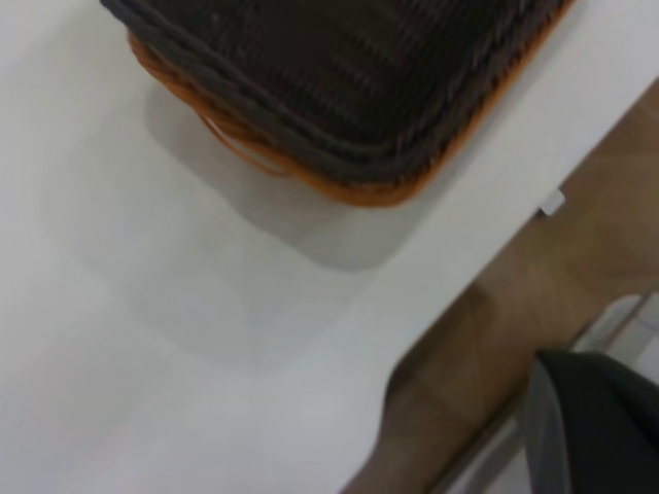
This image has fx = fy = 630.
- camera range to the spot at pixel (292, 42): 44 centimeters.
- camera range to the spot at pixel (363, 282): 41 centimeters.
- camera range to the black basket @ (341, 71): 44 centimeters.
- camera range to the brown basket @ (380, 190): 31 centimeters.
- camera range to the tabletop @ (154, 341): 41 centimeters.
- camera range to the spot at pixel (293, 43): 44 centimeters.
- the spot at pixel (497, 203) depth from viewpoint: 43 centimeters.
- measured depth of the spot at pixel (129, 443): 39 centimeters.
